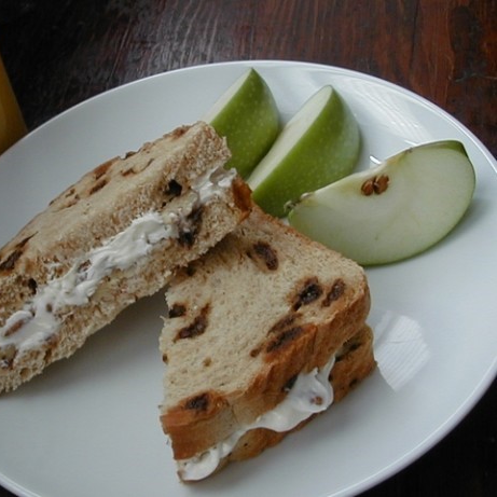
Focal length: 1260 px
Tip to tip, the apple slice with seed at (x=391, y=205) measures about 6.5 centimetres.
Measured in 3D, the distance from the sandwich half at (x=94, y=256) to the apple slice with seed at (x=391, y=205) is 11.0 centimetres.
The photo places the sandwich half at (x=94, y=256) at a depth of 45.5 centimetres.
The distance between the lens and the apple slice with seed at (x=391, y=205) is 46.1 centimetres.
